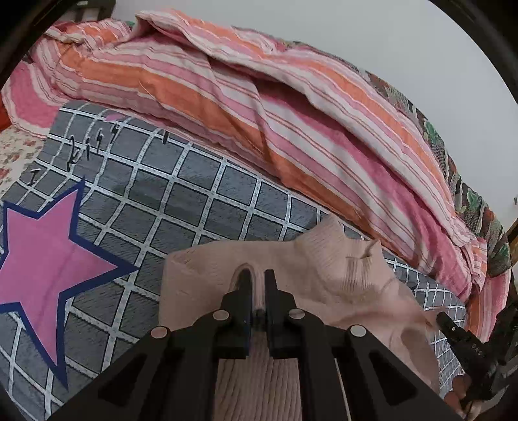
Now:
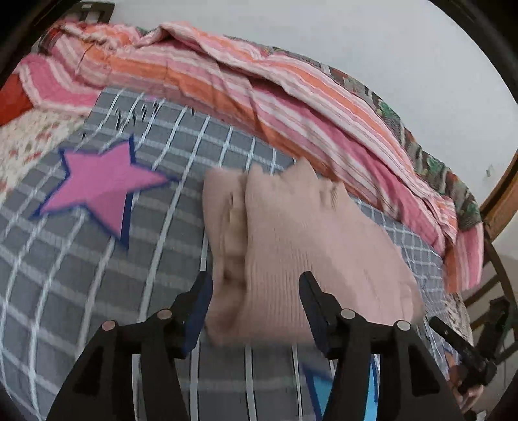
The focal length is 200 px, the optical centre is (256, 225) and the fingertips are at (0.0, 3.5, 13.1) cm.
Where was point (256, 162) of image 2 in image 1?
[259, 219]
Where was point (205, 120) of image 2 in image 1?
[184, 149]
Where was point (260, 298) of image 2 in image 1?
out of view
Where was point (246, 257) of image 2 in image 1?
out of view
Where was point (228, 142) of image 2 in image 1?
[216, 187]
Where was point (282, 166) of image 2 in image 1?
[299, 225]
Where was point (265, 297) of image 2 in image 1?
out of view
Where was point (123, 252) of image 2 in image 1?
[64, 385]
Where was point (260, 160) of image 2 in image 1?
[265, 216]
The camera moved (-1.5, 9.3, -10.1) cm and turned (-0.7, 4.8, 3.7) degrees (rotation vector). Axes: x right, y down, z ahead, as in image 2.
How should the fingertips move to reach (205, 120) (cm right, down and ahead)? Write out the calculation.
Match in image 1: (184, 149)
Lens distortion: large, but it has little effect on this depth
Corrected for the turn = (184, 149) rotated by (0.7, -4.8, -3.7) degrees = (159, 149)
Shift in x = 159 - 205 = -46 px
Pixels from centre = 159 - 256 = -97 px
Depth = (focal length × move right - pixels from centre × move ahead) / shift = (200 × (-1.5) - (-97) × (-10.1)) / (-46) = (-300 - 979.7) / (-46) = -1279.7 / (-46) = 27.8 cm
Right of the camera ≈ -8.0 cm
Down from the camera ≈ -16.5 cm
From the fingertips = (right, down, depth) - fingertips = (-8.0, -16.5, 27.8) - (0.0, 3.5, 13.1) = (-8.0, -20.0, 14.7) cm
Would closing now pinch that exact spot? no
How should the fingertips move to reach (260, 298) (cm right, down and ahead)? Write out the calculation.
Match in image 1: out of view, so can't triangulate
Depth by eye ≈ 14.6 cm
Right of the camera ≈ 0.4 cm
Down from the camera ≈ 5.6 cm
From the fingertips = (right, down, depth) - fingertips = (0.4, 5.6, 14.6) - (0.0, 3.5, 13.1) = (0.4, 2.1, 1.5) cm
Would closing now pinch that exact spot? no
